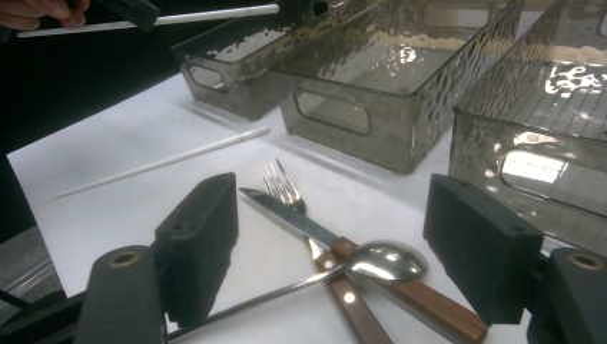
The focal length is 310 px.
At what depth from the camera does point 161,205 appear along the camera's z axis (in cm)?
29.6

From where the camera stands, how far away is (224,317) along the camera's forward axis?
0.189 meters

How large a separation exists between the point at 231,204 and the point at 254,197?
17.8 centimetres

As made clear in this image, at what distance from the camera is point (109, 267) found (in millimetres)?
62

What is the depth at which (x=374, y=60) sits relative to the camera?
0.432 metres

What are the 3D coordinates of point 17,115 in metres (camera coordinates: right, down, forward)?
(-0.846, -0.169, 0.918)

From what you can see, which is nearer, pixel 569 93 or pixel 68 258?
pixel 68 258

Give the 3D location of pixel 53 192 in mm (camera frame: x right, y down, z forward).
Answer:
(-280, 23, 347)

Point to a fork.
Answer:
(282, 181)

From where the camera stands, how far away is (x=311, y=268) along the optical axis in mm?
214

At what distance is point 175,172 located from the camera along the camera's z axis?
1.094ft

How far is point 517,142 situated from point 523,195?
0.126 feet

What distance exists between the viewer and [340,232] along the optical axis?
233 mm

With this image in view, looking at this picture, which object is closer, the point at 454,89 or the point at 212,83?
the point at 454,89

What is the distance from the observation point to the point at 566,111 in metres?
0.285

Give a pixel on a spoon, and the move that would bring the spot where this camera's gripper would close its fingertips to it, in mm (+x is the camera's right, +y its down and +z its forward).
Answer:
(387, 258), offset (44, 47, 82)

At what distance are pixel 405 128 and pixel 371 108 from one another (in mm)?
30

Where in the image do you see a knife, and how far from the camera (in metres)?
(301,221), 0.237 metres

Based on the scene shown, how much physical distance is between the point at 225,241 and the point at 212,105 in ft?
1.250

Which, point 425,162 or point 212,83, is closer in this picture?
point 425,162
